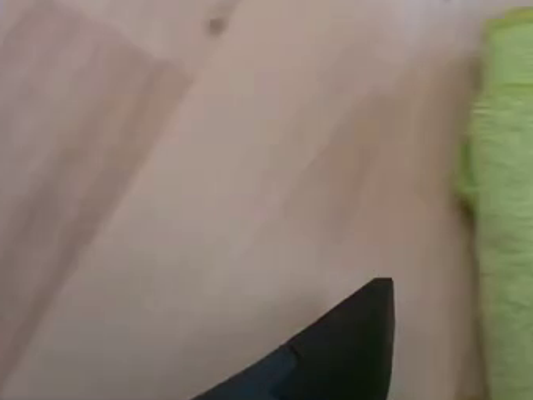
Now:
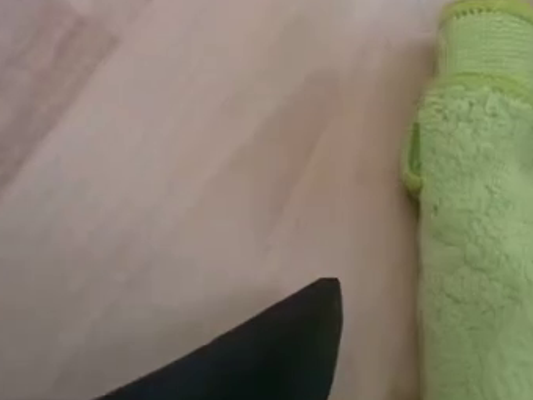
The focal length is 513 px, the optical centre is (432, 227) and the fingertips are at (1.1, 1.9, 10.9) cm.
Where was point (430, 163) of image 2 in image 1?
[483, 174]
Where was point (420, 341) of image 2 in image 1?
[483, 347]
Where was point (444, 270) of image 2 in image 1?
[503, 277]
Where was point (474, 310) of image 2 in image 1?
out of view
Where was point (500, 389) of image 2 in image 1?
out of view
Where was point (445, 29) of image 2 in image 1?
[489, 42]
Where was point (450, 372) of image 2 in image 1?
[516, 377]
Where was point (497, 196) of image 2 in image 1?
out of view
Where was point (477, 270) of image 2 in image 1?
out of view
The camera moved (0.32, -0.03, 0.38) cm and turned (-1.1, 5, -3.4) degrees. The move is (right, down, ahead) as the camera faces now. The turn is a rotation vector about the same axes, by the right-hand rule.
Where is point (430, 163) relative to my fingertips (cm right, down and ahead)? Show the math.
In image 1: (483, 174)
Lens distortion: small
With the camera's turn undone = (483, 174) rotated by (1.1, -5, 3.4) degrees = (441, 166)
Disparity in x = 441 - 430 = 11 px
Pixels from centre = 441 - 432 = 9 px
Depth = (focal length * move right - pixels from centre * move ahead) / disparity = (513 * 0.32 - 9 * 0.38) / 11 = (164.16 - 3.42) / 11 = 160.74 / 11 = 14.6 cm
Right of the camera = (x - centre x) * depth / focal length = (430 - 432) * 14.6 / 513 = -0.1 cm
Down from the camera = (y - centre y) * depth / focal length = (163 - 227) * 14.6 / 513 = -1.8 cm
From the fingertips = (right, down, depth) - fingertips = (-0.1, -1.8, 14.6) - (1.1, 1.9, 10.9) = (-1.2, -3.7, 3.7) cm
Is that point where the fingertips would close? no
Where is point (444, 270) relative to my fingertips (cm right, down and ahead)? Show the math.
In image 1: (503, 277)
Lens distortion: small
With the camera's turn undone = (503, 277) rotated by (1.1, -5, 3.4) degrees = (455, 269)
Disparity in x = 455 - 444 = 11 px
Pixels from centre = 455 - 432 = 23 px
Depth = (focal length * move right - pixels from centre * move ahead) / disparity = (513 * 0.32 - 23 * 0.38) / 11 = (164.16 - 8.74) / 11 = 155.42 / 11 = 14.1 cm
Right of the camera = (x - centre x) * depth / focal length = (444 - 432) * 14.1 / 513 = 0.3 cm
Down from the camera = (y - centre y) * depth / focal length = (270 - 227) * 14.1 / 513 = 1.2 cm
From the fingertips = (right, down, depth) - fingertips = (0.3, 1.2, 14.1) - (1.1, 1.9, 10.9) = (-0.8, -0.7, 3.2) cm
Is that point where the fingertips would close? no
